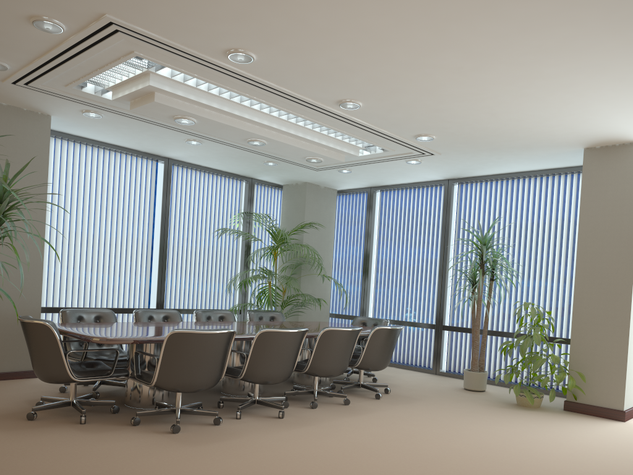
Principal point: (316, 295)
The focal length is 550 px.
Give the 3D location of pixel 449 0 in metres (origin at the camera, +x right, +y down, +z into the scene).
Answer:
(0.80, -1.79, 3.30)

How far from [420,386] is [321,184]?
404 cm

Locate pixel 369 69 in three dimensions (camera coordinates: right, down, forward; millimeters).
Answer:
(433, -1828, 4414)

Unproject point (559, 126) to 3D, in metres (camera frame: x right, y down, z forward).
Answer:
(2.48, -1.72, 5.56)

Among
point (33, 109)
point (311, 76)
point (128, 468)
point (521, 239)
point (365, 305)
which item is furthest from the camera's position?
point (365, 305)

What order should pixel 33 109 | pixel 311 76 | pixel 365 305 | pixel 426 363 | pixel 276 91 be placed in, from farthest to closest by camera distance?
1. pixel 365 305
2. pixel 426 363
3. pixel 33 109
4. pixel 276 91
5. pixel 311 76

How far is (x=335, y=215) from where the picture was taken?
995 centimetres

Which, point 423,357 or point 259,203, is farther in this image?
point 259,203

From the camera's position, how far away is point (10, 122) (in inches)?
236

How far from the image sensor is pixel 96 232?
24.7ft

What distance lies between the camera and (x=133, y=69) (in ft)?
15.9

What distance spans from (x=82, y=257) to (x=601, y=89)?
6.37m

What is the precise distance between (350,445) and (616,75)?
11.7 feet

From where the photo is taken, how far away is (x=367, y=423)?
16.9ft

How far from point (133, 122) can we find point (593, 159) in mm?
5321

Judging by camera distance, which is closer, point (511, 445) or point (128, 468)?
point (128, 468)

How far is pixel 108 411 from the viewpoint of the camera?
5.00 meters

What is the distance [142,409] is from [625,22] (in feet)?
15.9

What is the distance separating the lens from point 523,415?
5.91 m

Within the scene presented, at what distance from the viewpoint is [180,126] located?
6.41 m

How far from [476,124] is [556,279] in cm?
283

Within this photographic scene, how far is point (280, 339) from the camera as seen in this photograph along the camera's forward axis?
16.4 ft

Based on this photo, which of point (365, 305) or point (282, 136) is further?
point (365, 305)
